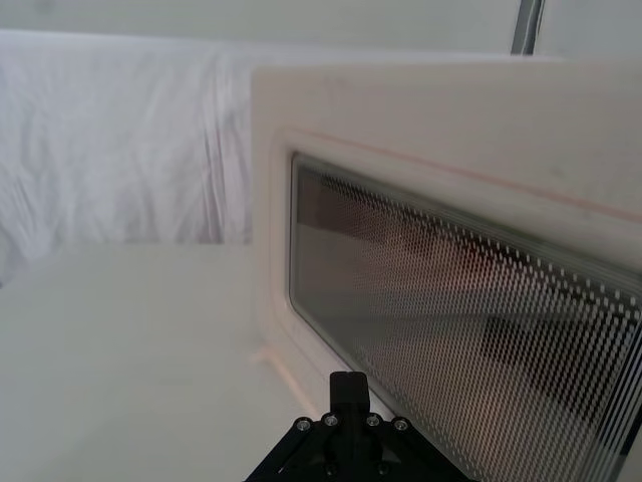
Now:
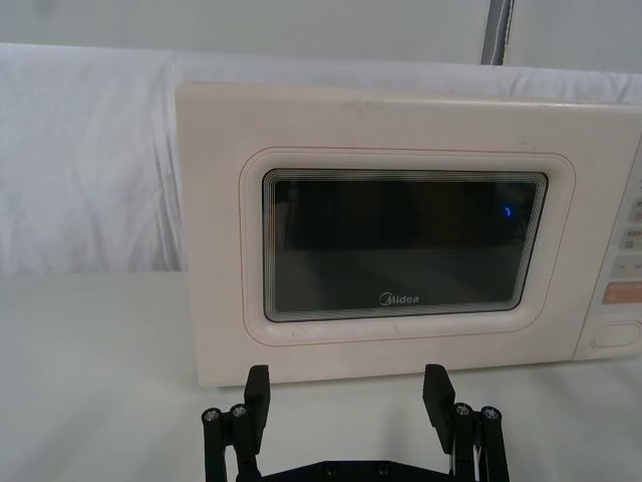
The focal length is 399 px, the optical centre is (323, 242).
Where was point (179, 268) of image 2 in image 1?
[222, 242]
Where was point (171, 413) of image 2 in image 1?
[232, 355]
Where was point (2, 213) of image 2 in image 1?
[69, 188]
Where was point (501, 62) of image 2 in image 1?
[530, 52]
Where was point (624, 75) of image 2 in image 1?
out of view
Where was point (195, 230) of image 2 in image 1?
[262, 195]
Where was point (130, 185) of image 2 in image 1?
[182, 164]
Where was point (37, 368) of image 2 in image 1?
[114, 316]
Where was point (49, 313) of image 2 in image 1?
[116, 275]
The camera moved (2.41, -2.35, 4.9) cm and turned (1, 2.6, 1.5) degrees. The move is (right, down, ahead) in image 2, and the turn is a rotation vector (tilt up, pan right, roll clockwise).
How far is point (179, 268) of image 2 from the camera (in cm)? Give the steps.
Same point in image 1: (222, 242)
Lens distortion: small
With the camera's turn undone = (222, 242) rotated by (-1, -2.6, -1.5) degrees = (203, 252)
Disparity in x = 203 - 179 = 24 px
Pixels from centre = 203 - 323 = -120 px
Depth = (focal length * move right - pixels from centre * move ahead) / disparity = (399 * 2.41 - (-120) * 4.9) / 24 = (961.59 - (-588)) / 24 = 1549.59 / 24 = 64.6 cm
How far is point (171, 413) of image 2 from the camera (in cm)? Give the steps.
Same point in image 1: (232, 355)
Lens distortion: small
With the camera's turn undone = (232, 355) rotated by (-1, -2.6, -1.5) degrees = (215, 367)
Disparity in y = 367 - 413 = -46 px
Pixels from centre = 367 - 242 = 125 px
Depth = (focal length * move down - pixels from centre * move ahead) / disparity = (399 * (-2.35) - 125 * 4.9) / (-46) = (-937.65 - 612.5) / (-46) = -1550.15 / (-46) = 33.7 cm
